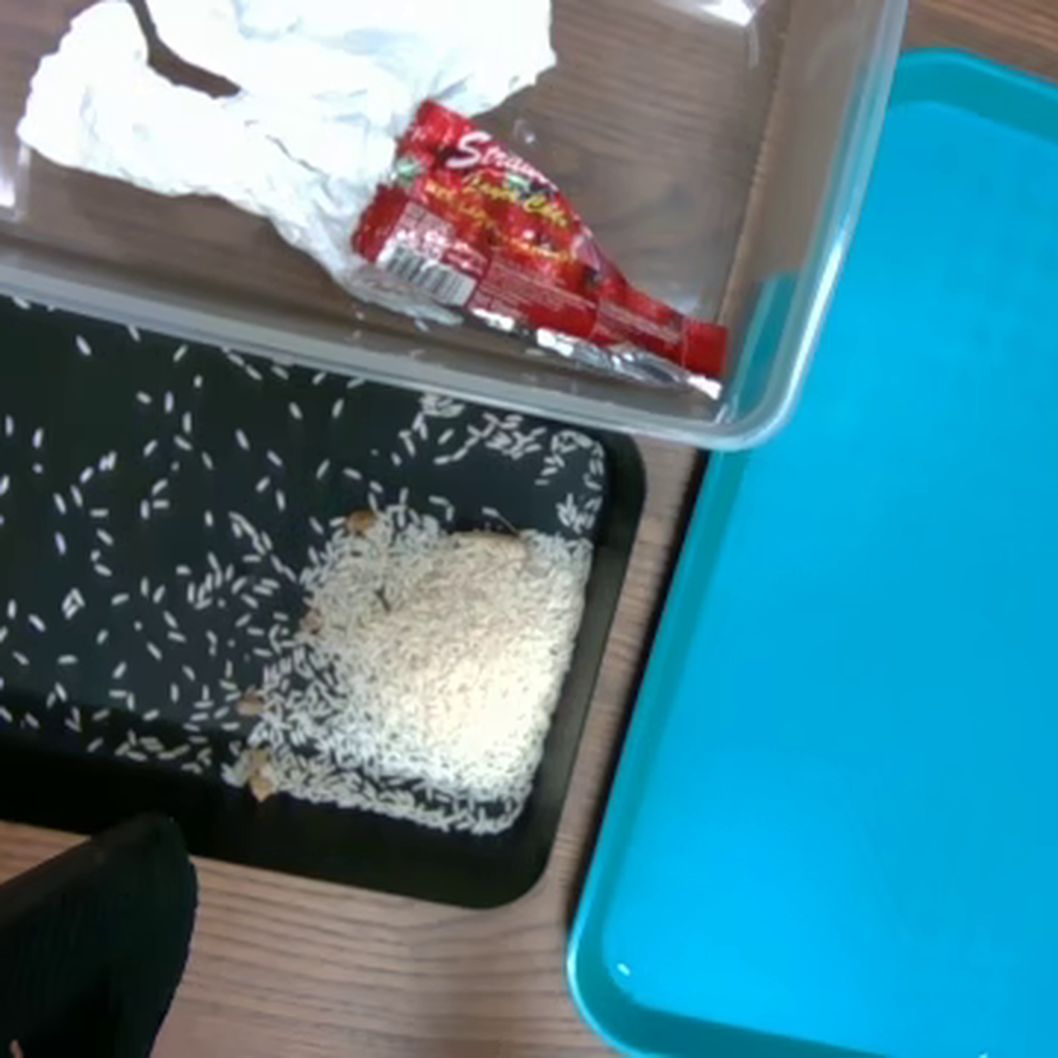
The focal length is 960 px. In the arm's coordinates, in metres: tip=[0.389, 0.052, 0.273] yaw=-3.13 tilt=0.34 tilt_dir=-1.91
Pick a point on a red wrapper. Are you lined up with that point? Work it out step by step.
Red wrapper: pixel (468, 230)
Going straight down, the gripper lands at: (564, 520)
Offset right in the picture ≈ -0.033 m
Offset up in the picture ≈ 0.102 m
Picture right, in the arm's axes = (cos(yaw), sin(yaw)) = (cos(-3.13), sin(-3.13)) = (-1.000, -0.012)
Picture up, in the arm's axes = (-sin(yaw), cos(yaw)) = (0.012, -1.000)
Move = offset right * picture right + offset up * picture up = -0.033 * (-1.000, -0.012) + 0.102 * (0.012, -1.000) = (0.034, -0.102) m
Target = tip + move = (0.389, 0.052) + (0.034, -0.102) = (0.423, -0.050) m
Length of the move = sqrt(0.034^2 + (-0.102)^2) = 0.108 m
Lined up (within 0.02 m)? 0.108 >= 0.02, so no
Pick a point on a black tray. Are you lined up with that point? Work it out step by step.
Black tray: pixel (7, 774)
Going straight down, the gripper lands at: (564, 520)
Offset right in the picture ≈ -0.208 m
Offset up in the picture ≈ -0.095 m
Picture right, in the arm's axes = (cos(yaw), sin(yaw)) = (cos(-3.13), sin(-3.13)) = (-1.000, -0.012)
Picture up, in the arm's axes = (-sin(yaw), cos(yaw)) = (0.012, -1.000)
Move = offset right * picture right + offset up * picture up = -0.208 * (-1.000, -0.012) + (-0.095) * (0.012, -1.000) = (0.207, 0.097) m
Target = tip + move = (0.389, 0.052) + (0.207, 0.097) = (0.596, 0.149) m
Length of the move = sqrt(0.207^2 + 0.097^2) = 0.229 m
Lined up (within 0.02 m)? 0.229 >= 0.02, so no
